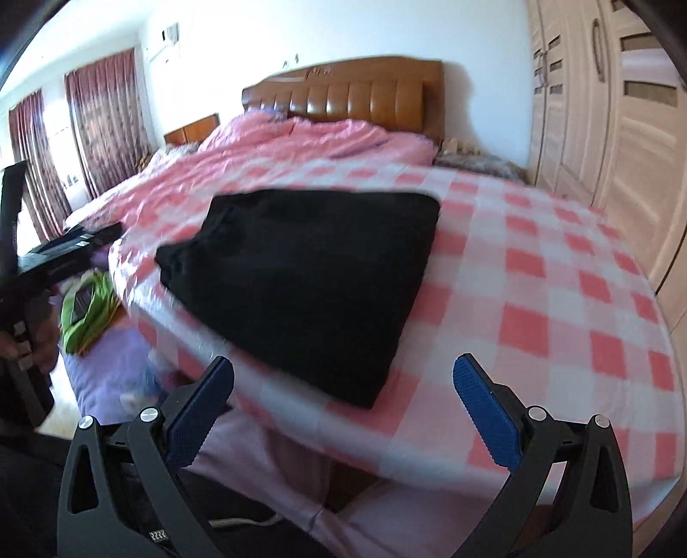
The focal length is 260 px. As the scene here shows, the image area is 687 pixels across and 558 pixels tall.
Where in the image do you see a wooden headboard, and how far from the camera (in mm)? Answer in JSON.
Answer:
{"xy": [344, 95], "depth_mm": 1516}

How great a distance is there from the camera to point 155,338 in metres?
0.306

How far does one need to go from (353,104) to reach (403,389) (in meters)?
1.877

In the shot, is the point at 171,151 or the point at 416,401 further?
the point at 171,151

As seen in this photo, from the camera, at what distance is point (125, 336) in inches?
14.69

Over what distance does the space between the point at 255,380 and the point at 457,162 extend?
5.033 ft

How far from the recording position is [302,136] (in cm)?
134.8

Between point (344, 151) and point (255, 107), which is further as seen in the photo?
point (255, 107)

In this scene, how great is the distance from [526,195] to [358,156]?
2.788 ft

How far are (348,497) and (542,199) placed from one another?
0.641 m

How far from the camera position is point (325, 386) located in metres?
0.168

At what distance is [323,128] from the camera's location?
1.405 meters

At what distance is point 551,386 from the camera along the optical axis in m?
0.167

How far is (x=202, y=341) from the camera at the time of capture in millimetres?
251

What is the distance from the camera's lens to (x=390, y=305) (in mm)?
200

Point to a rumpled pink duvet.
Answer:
[275,142]

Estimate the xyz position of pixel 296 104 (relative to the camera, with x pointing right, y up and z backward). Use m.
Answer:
(-0.391, 1.422, -1.705)

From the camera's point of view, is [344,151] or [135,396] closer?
[135,396]

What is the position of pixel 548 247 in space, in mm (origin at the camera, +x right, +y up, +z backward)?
(297, 56, -305)
